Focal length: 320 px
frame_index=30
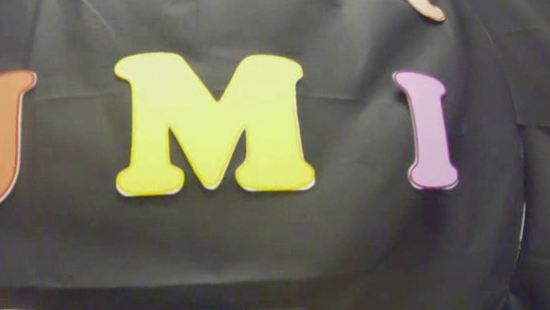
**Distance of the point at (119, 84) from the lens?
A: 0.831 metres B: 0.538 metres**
B

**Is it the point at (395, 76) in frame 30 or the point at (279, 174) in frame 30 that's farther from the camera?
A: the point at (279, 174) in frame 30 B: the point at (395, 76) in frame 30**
B

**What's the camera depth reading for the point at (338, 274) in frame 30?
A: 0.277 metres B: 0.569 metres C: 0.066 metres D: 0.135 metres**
B

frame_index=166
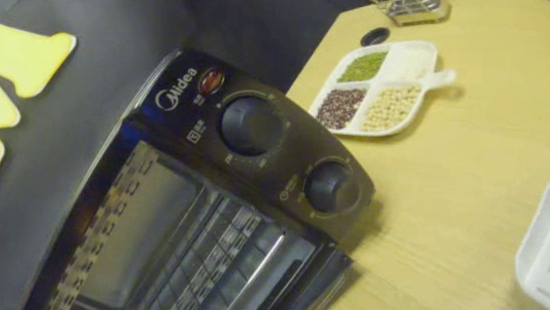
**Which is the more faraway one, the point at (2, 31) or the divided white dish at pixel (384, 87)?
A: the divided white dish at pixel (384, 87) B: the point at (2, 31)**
B

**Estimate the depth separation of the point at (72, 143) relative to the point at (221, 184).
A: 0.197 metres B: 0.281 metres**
B

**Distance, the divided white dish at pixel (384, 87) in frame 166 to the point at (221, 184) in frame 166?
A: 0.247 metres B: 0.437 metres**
A

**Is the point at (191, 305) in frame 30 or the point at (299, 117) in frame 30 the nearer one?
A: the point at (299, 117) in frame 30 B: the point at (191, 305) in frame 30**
B

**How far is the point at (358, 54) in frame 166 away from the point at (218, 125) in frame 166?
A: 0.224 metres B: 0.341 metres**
B

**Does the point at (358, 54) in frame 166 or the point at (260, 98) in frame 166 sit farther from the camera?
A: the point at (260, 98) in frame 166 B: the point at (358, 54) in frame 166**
B

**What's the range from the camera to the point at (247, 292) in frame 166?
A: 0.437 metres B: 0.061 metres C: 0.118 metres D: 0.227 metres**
D

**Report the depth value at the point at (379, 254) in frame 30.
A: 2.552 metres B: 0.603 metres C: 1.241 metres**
B

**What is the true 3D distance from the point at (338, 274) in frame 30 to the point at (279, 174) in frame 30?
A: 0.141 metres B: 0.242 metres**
B

